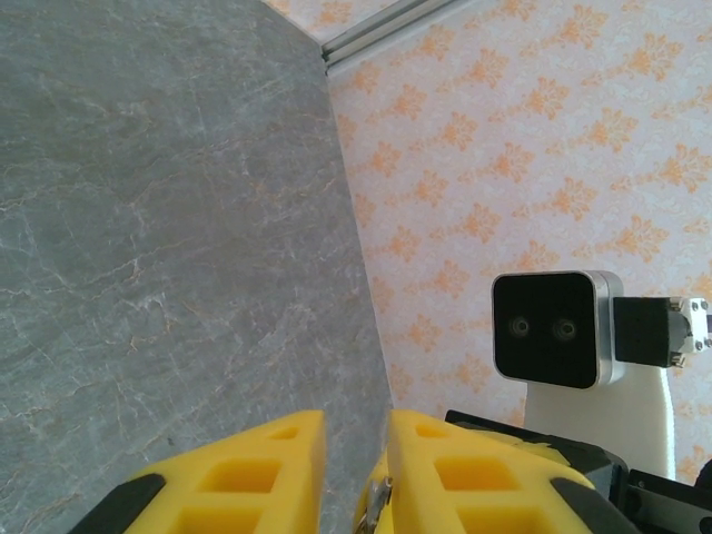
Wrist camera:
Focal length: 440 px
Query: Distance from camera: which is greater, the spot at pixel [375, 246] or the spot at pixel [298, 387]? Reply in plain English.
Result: Between the spot at pixel [375, 246] and the spot at pixel [298, 387], the one lying at greater depth is the spot at pixel [375, 246].
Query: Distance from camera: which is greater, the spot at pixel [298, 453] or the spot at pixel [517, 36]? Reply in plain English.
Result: Between the spot at pixel [298, 453] and the spot at pixel [517, 36], the one lying at greater depth is the spot at pixel [517, 36].
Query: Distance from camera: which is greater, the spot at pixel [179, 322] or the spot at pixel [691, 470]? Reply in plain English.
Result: Between the spot at pixel [179, 322] and the spot at pixel [691, 470], the one lying at greater depth is the spot at pixel [691, 470].
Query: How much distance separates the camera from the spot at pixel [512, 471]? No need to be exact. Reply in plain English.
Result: Seen from the camera, the spot at pixel [512, 471] lies at a depth of 65 millimetres.
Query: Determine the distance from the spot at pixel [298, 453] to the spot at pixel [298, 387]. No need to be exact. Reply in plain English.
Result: The spot at pixel [298, 453] and the spot at pixel [298, 387] are 394 millimetres apart.
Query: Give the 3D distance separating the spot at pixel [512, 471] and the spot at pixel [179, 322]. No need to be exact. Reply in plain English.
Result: The actual distance between the spot at pixel [512, 471] and the spot at pixel [179, 322] is close to 321 millimetres.
